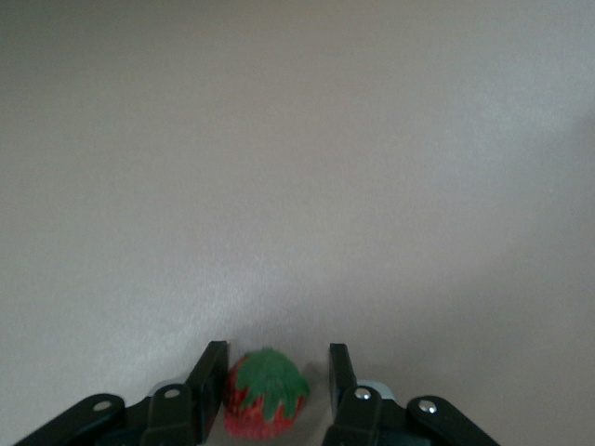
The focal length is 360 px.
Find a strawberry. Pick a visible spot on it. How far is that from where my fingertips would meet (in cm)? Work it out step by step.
Where the fingertips would meet: at (277, 363), depth ≈ 16.4 cm
Strawberry: at (265, 394), depth ≈ 13.0 cm
Ahead = object depth − fingertip depth = 13.0 − 16.4 = -3.4 cm
Right of the fingertips ≈ -0.2 cm
Down from the fingertips ≈ -0.2 cm
Total distance = √(ahead² + right² + down²) = √((-3.4)² + (-0.2)² + (-0.2)²) = 3.4 cm
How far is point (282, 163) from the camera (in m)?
0.189
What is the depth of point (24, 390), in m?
0.146
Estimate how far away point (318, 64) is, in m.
0.211
